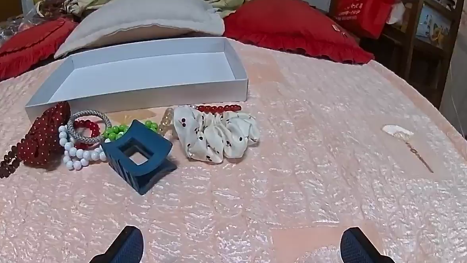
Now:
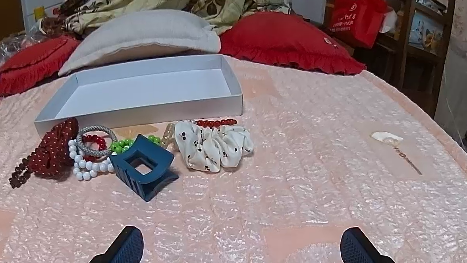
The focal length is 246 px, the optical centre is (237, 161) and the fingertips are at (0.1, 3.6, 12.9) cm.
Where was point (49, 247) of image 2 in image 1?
[36, 245]
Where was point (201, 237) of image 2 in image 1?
[201, 237]
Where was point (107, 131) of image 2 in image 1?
[101, 116]
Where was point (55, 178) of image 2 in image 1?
[44, 168]
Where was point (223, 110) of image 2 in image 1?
[226, 95]
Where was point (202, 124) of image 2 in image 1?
[204, 110]
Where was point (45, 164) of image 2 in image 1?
[34, 152]
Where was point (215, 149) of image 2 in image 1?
[218, 137]
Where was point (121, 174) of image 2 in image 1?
[114, 164]
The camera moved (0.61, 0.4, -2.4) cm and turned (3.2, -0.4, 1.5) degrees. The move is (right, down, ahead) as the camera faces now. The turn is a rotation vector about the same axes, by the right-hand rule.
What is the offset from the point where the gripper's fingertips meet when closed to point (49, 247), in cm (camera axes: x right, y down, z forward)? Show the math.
In image 1: (36, 245)
Lens distortion: too large to triangulate
Depth by eye ≈ 17.3 cm
Right of the camera ≈ -18.1 cm
Down from the camera ≈ 8.3 cm
From the fingertips = (right, down, depth) − fingertips = (-18.1, 8.3, 17.3) − (0.1, 3.6, 12.9) = (-18.2, 4.7, 4.4) cm
Would closing now pinch that exact spot? no
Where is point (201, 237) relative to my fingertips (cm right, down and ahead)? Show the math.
In image 1: (201, 237)
Lens distortion: small
With the camera's turn undone = (201, 237) rotated by (-3.2, 0.4, -1.5) degrees = (204, 253)
Disparity in y = 253 − 237 = 16 px
Pixels from centre = 253 − 161 = 92 px
Depth = (focal length × move down − pixels from centre × move ahead) / disparity = (246 × 0.4 − 92 × (-2.4)) / 16 = (98.4 − (-220.8)) / 16 = 319.2 / 16 = 19.9 cm
Right of the camera ≈ -3.0 cm
Down from the camera ≈ 6.5 cm
From the fingertips = (right, down, depth) − fingertips = (-3.0, 6.5, 19.9) − (0.1, 3.6, 12.9) = (-3.1, 2.9, 7.0) cm
Would closing now pinch that exact spot? no
